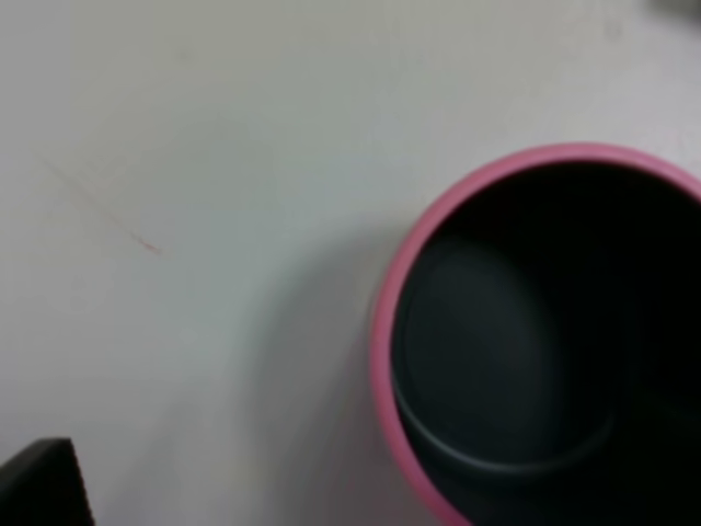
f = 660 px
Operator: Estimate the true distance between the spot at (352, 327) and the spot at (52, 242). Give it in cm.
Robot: approx. 8.7 cm
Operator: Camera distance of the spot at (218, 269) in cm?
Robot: approx. 18.7 cm
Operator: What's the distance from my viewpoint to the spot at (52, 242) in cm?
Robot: approx. 18.8 cm
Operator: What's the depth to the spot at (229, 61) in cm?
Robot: approx. 19.1 cm
